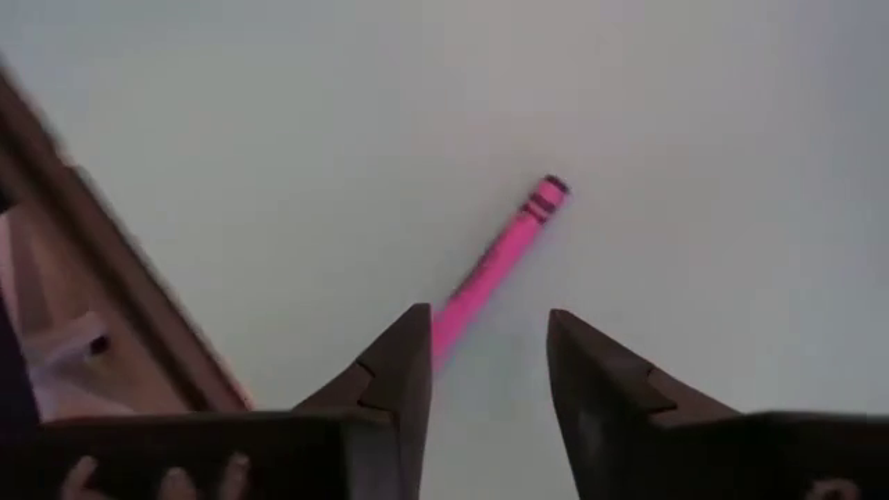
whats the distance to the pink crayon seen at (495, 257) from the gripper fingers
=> 0.028 m.
